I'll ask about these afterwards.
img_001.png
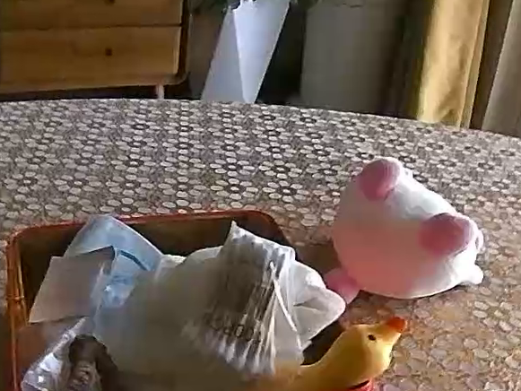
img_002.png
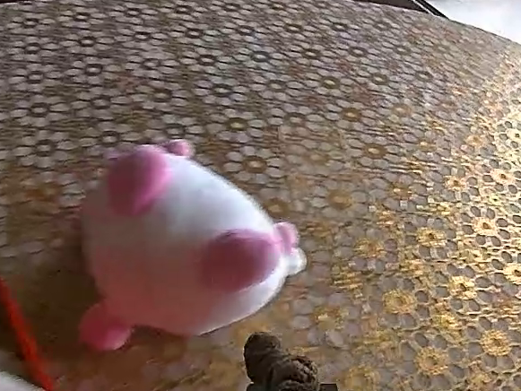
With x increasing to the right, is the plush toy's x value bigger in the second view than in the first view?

No

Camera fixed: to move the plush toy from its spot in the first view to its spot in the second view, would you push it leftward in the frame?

Yes

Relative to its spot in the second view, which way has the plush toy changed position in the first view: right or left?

Right

